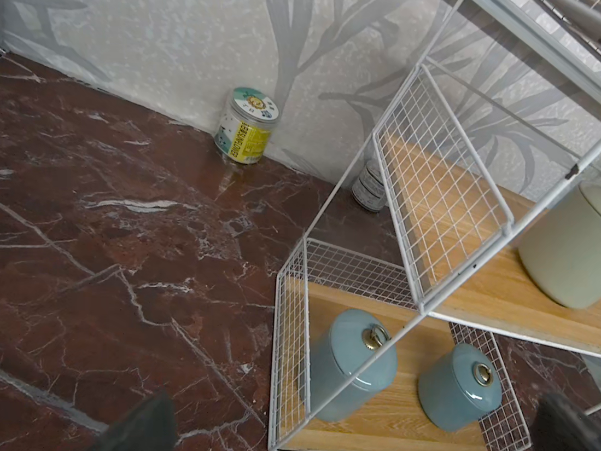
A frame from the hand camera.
the tin can near (250, 113) width (real) - 77 mm
the blue-grey canister near (458, 388) width - 100 mm
longest side of the tin can near (250, 113) - 110 mm
the tin can near (250, 113) depth from viewpoint - 559 mm
